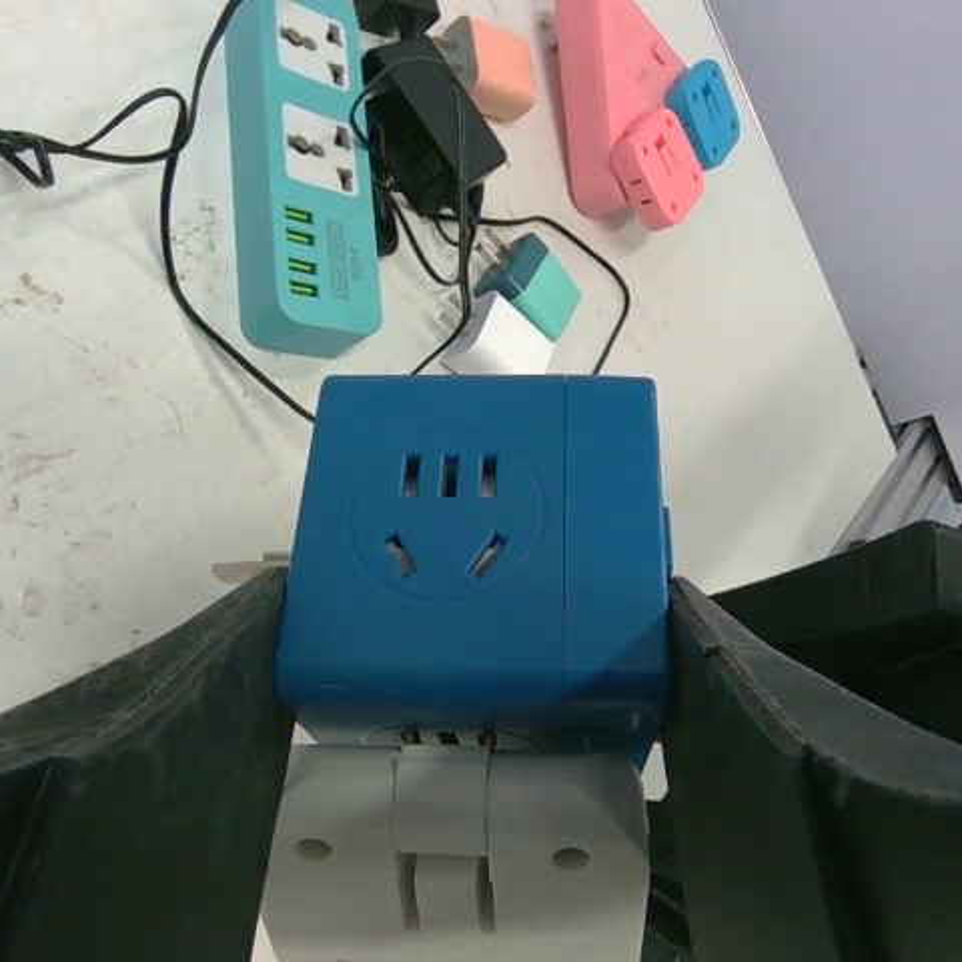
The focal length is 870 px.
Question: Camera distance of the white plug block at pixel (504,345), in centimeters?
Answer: 41.5 centimeters

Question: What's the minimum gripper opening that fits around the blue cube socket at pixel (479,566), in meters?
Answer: 0.058 meters

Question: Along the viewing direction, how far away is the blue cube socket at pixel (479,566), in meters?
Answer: 0.133 meters

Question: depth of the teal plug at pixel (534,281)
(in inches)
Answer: 17.2 inches

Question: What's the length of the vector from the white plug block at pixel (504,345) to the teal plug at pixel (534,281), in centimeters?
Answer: 4.6 centimeters

